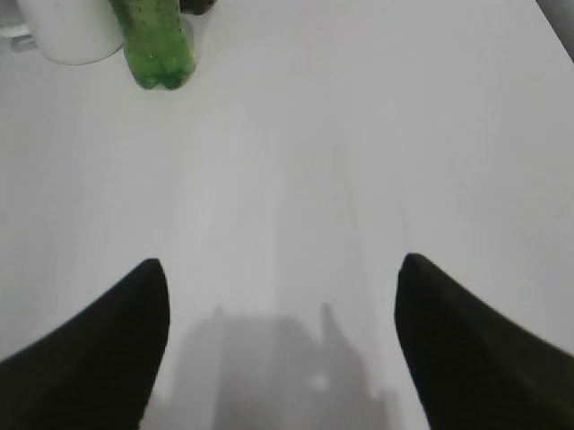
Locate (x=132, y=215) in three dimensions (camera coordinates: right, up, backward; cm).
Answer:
(-10.7, -1.1, -30.2)

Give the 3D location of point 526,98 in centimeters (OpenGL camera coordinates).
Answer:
(19.5, 8.3, -36.5)

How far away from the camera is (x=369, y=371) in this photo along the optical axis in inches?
9.36

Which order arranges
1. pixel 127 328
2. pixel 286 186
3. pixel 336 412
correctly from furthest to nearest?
pixel 286 186, pixel 336 412, pixel 127 328

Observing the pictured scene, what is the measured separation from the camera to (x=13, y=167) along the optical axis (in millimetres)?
331

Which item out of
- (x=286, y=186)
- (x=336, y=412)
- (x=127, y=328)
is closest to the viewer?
(x=127, y=328)

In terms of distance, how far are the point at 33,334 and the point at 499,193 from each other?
0.307 metres

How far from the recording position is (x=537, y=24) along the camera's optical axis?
431 mm

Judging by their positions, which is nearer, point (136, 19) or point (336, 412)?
point (336, 412)

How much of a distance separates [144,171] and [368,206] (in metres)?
0.165

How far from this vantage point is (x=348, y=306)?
10.21 inches

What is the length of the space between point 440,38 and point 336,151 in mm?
184

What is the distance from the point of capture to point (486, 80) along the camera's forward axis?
38.2 cm

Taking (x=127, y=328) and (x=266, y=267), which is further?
(x=266, y=267)

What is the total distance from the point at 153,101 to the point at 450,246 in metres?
0.263

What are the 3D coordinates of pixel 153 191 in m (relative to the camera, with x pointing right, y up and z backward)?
(-0.096, 0.005, -0.315)

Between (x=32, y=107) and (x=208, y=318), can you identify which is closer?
(x=208, y=318)

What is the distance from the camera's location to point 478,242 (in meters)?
0.283

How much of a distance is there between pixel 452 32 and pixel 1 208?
16.25 inches

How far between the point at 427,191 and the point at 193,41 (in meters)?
0.272

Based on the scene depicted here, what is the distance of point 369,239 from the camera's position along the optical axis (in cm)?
28.6

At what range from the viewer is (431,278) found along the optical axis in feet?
0.333

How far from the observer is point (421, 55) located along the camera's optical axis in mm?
408
